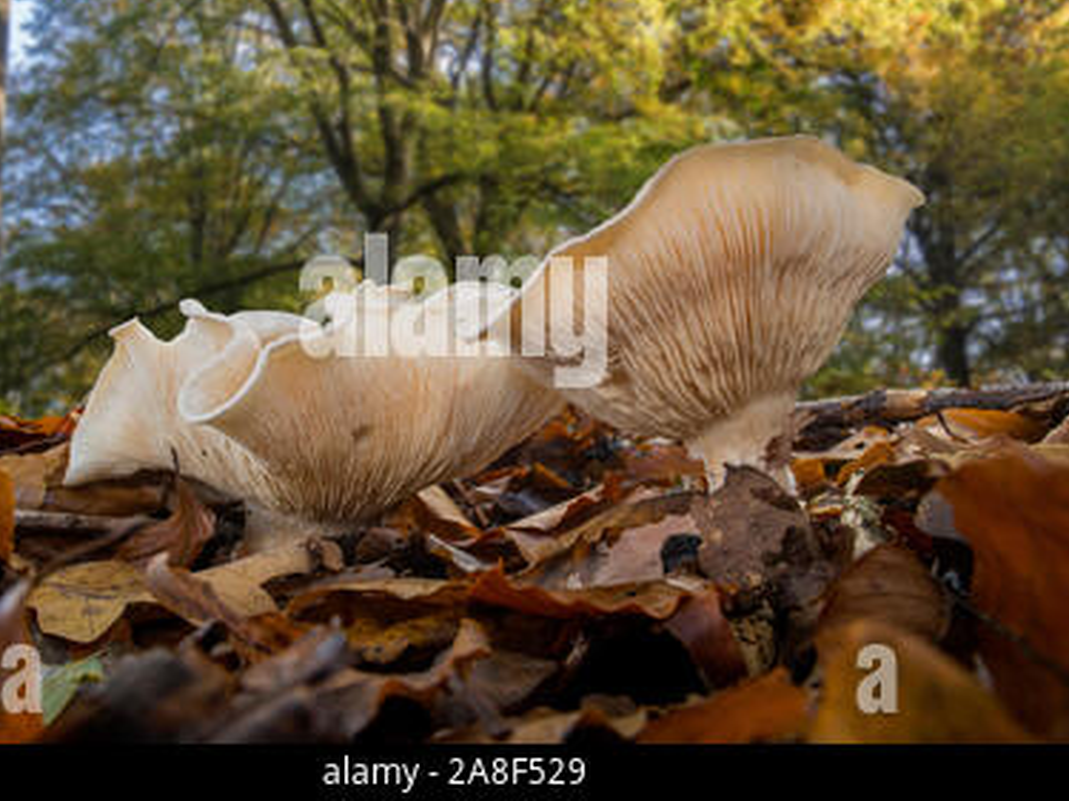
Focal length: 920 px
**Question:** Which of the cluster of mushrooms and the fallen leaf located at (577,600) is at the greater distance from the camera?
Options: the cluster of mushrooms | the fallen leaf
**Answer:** the cluster of mushrooms

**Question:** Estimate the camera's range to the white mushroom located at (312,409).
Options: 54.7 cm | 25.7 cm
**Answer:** 25.7 cm

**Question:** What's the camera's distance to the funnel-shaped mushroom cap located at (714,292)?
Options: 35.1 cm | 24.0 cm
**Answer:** 24.0 cm

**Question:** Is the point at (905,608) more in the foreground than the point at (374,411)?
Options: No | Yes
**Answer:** Yes

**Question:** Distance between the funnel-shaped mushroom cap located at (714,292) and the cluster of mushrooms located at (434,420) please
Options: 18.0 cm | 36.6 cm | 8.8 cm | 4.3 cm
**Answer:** 8.8 cm

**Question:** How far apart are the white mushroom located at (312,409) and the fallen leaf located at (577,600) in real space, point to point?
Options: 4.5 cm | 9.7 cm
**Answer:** 9.7 cm

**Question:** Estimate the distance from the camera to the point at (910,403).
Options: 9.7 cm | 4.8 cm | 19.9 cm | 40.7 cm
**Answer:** 40.7 cm

